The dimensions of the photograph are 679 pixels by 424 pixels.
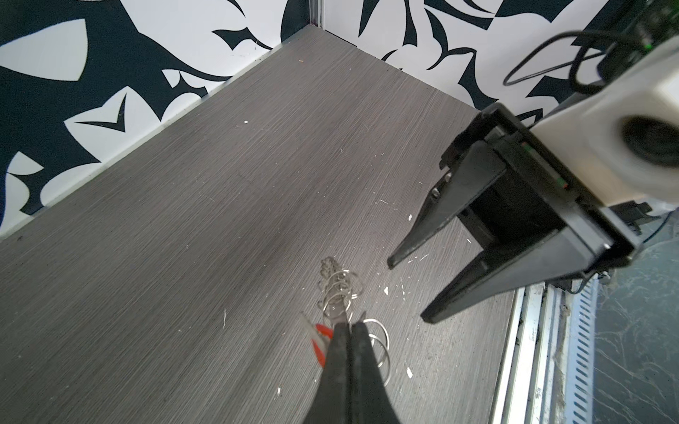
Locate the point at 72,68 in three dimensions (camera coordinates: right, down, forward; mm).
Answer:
(-411, -186, 352)

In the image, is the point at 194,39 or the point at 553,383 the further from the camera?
the point at 194,39

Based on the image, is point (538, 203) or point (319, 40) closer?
point (538, 203)

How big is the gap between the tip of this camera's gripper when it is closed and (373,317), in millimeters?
292

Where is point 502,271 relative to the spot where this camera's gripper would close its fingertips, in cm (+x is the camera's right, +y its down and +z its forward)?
(7.7, -1.9, 2.4)

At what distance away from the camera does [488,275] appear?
0.392 feet

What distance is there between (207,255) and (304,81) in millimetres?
435

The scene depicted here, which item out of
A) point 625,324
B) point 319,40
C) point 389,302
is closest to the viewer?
point 389,302

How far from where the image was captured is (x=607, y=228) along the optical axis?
4.76 inches

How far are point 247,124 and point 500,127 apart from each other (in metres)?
0.487

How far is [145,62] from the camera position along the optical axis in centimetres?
42.4

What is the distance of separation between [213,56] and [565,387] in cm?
85.2

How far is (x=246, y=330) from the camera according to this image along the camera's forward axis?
0.331 m

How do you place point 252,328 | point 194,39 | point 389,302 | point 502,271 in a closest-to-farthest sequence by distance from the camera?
1. point 502,271
2. point 252,328
3. point 389,302
4. point 194,39

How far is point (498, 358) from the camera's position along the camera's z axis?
35.6 centimetres

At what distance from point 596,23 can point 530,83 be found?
13.8 cm

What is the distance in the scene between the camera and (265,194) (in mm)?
433

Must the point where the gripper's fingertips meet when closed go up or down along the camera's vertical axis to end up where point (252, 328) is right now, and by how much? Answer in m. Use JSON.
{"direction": "down", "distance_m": 0.115}

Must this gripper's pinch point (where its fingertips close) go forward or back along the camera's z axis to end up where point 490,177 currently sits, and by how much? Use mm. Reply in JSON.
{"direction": "forward", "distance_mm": 33}

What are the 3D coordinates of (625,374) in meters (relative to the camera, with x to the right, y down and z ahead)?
(0.423, 0.247, 0.363)

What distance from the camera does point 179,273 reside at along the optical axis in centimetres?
35.4

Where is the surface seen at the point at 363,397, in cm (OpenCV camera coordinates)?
(0.4, 4.6, 6.0)

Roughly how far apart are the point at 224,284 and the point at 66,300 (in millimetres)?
200

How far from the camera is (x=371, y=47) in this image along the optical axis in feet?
2.399

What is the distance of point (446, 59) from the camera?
0.643m

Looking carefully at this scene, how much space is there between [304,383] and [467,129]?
1.113ft
